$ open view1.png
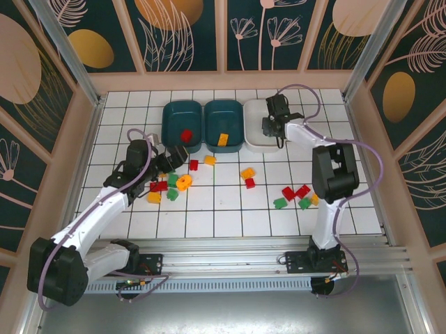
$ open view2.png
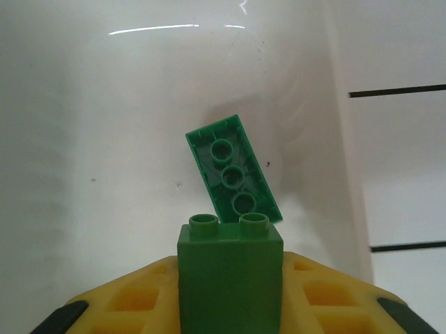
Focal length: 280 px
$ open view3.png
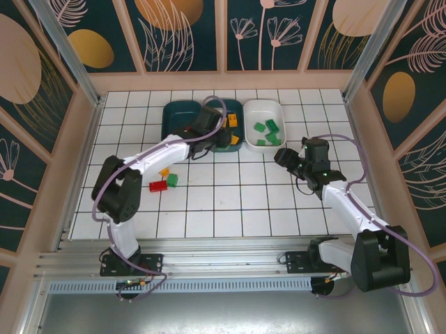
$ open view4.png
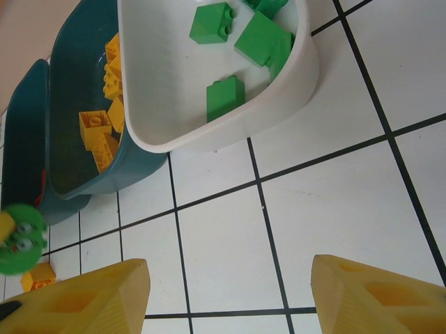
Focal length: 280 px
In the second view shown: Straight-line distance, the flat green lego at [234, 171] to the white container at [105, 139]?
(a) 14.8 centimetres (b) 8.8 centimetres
b

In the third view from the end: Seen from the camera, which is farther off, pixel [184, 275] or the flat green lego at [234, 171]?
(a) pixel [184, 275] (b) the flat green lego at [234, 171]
b

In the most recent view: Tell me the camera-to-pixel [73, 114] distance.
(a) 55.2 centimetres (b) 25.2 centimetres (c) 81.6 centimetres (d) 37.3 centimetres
d

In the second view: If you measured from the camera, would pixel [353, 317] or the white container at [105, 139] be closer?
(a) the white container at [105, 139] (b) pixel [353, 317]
b

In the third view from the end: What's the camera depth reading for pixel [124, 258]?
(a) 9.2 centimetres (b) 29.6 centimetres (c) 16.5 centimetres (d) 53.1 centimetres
c

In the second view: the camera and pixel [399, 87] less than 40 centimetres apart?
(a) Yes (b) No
a

